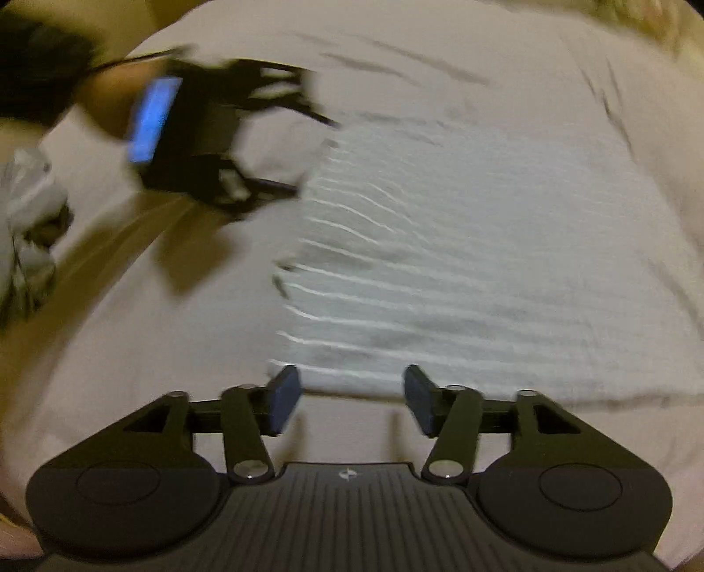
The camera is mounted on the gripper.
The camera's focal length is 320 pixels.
<question>Find any bedsheet. Give the pixel, then the depth in millimeters.</question>
<answer>(153, 330), 278 mm</answer>
<question>How distant is the spot at (316, 316) from the spot at (575, 277)? Measure in millimeters. No need to be exact. Number only.</question>
<answer>259</answer>
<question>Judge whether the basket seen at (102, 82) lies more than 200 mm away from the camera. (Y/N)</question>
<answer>No basket in view.</answer>
<question>The spot at (164, 450) is it farther from camera than the spot at (596, 325)? (Y/N)</question>
<answer>N.</answer>
